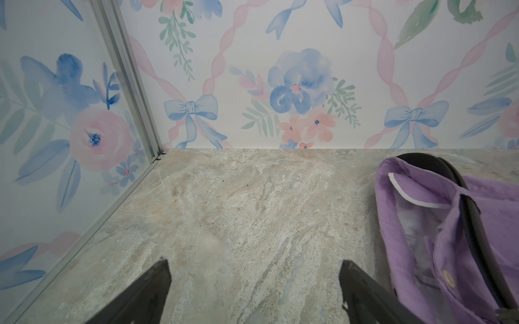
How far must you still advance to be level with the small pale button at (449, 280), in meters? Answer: roughly 0.048 meters
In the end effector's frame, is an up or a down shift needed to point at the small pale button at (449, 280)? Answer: down
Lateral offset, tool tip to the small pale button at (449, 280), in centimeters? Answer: right by 19.1 centimeters
